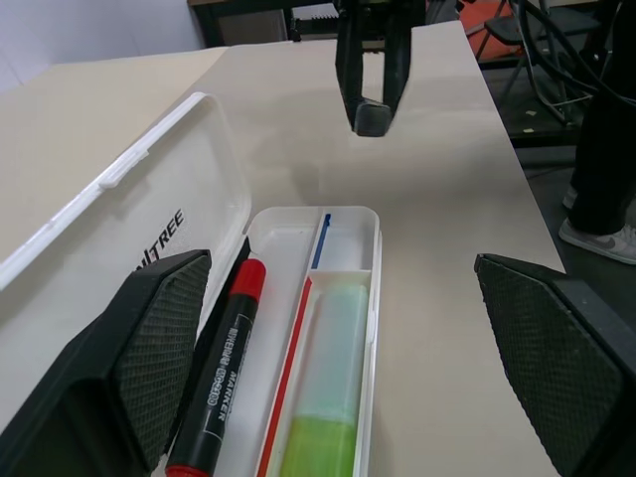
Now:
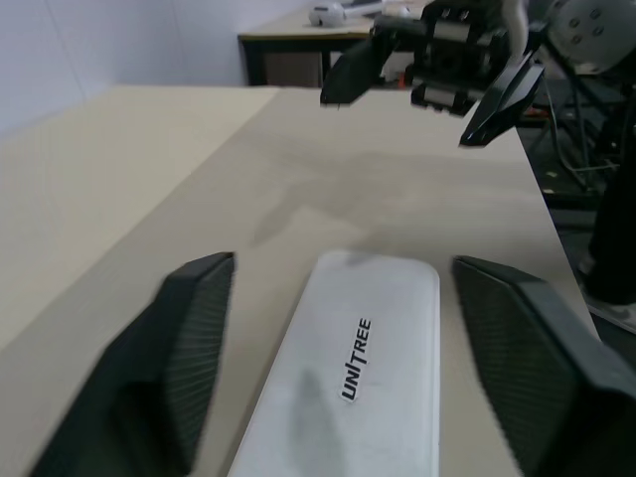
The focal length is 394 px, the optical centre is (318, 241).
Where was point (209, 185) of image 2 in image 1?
hidden
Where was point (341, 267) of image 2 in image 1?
[283, 220]
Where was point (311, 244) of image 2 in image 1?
[254, 201]
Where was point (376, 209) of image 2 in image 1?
[324, 156]
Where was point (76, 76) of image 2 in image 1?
[8, 58]
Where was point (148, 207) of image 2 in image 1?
[86, 184]
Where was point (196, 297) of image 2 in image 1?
on the gripper
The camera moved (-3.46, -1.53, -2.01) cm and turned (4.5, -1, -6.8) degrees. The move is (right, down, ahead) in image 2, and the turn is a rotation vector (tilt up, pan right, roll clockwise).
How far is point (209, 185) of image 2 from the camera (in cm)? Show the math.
Match in image 1: hidden, so can't triangulate
Depth ~ 41.8 cm
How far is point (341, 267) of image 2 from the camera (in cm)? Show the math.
Match in image 1: (283, 220)
Lens distortion: small
With the camera's turn undone = (283, 220) rotated by (-4.5, 1, 6.8) degrees = (291, 247)
Parallax in x = 291 - 341 = -50 px
Pixels from centre = 291 - 318 = -27 px
Depth = (focal length * move right - pixels from centre * move ahead) / parallax = (394 * (-3.46) - (-27) * (-2.01)) / (-50) = (-1363.24 - 54.27) / (-50) = -1417.51 / (-50) = 28.4 cm
